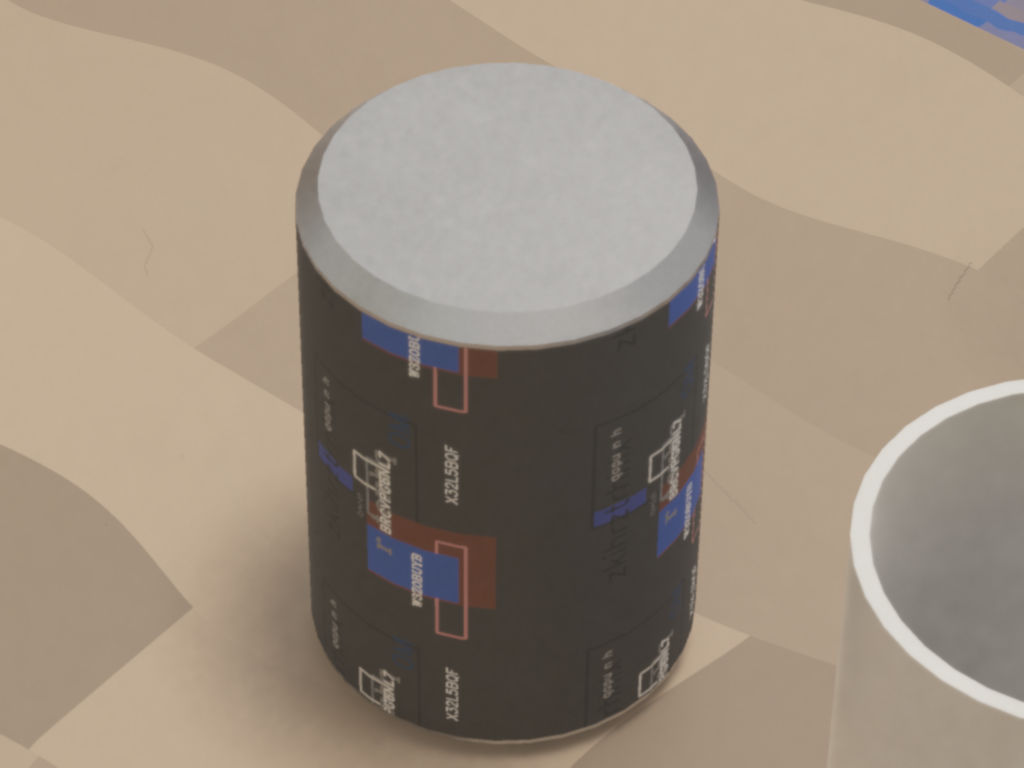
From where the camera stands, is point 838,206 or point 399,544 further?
point 838,206

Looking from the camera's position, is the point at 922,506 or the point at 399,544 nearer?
the point at 922,506

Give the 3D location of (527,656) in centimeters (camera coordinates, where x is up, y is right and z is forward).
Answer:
(-4.9, 0.3, 69.9)

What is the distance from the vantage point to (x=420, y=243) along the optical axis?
0.657 meters

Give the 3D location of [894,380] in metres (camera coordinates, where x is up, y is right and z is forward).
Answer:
(0.001, 0.079, 0.792)

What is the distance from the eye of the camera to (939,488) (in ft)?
2.104

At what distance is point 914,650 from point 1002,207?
10.04 inches

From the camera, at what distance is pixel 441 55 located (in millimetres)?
867

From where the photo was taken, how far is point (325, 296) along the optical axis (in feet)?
2.164

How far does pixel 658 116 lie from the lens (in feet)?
2.236

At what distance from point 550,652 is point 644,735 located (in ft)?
0.112

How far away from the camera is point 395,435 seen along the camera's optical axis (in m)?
0.666

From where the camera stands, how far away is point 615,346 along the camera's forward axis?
65.1 cm

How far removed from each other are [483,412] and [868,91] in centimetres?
23.1

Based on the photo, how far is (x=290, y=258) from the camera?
817 mm

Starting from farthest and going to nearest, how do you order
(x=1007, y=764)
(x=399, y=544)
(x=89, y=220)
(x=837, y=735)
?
(x=89, y=220) → (x=399, y=544) → (x=837, y=735) → (x=1007, y=764)

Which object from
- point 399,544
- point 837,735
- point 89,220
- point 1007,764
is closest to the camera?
point 1007,764

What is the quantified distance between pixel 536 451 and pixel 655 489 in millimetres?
32

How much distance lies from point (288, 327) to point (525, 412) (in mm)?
155

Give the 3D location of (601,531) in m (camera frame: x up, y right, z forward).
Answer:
(-0.026, 0.016, 0.681)

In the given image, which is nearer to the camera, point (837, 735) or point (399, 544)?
point (837, 735)

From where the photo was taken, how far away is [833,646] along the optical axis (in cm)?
73.9
